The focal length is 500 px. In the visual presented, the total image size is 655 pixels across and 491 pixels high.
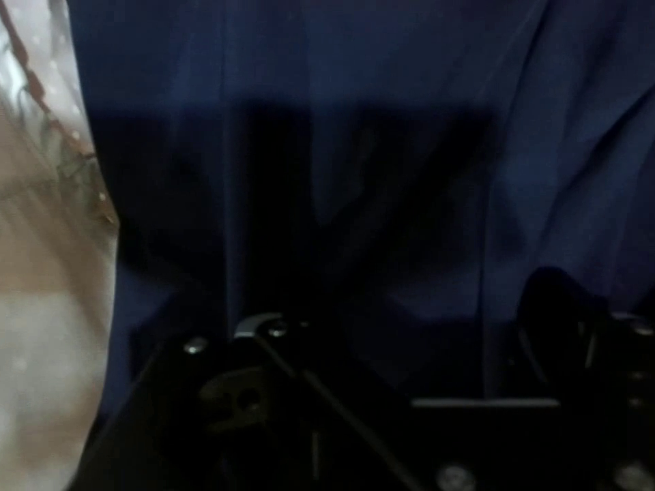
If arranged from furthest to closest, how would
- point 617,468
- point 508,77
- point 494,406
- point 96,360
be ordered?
1. point 96,360
2. point 508,77
3. point 494,406
4. point 617,468

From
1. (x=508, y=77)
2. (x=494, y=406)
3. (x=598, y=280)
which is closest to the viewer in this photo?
(x=494, y=406)

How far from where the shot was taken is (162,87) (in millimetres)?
152

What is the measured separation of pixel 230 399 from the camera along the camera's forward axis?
113mm

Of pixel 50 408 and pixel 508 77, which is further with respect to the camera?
pixel 50 408

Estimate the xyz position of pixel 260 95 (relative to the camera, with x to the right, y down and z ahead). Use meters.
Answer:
(-0.019, -0.043, 0.142)

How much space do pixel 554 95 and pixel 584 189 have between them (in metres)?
0.033

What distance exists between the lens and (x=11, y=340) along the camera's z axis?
197 mm

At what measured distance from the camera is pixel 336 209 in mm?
153

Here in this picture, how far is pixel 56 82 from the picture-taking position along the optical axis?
20.3cm

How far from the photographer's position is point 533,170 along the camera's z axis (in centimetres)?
14.9

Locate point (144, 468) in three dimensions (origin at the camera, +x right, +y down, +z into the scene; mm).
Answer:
(-29, 35, 80)

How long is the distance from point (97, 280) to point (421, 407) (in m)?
0.194

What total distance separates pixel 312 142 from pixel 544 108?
6.9 cm

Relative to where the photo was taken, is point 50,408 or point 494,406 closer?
point 494,406

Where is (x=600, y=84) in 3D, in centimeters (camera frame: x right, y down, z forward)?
(8.4, -4.9, 15.3)

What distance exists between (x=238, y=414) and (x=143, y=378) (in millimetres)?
24

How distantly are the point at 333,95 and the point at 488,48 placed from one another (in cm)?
4.5

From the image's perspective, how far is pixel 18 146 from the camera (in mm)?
209

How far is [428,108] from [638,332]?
3.13 inches

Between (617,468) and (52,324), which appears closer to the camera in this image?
(617,468)

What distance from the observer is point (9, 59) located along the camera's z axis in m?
0.190

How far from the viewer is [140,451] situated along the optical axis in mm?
83
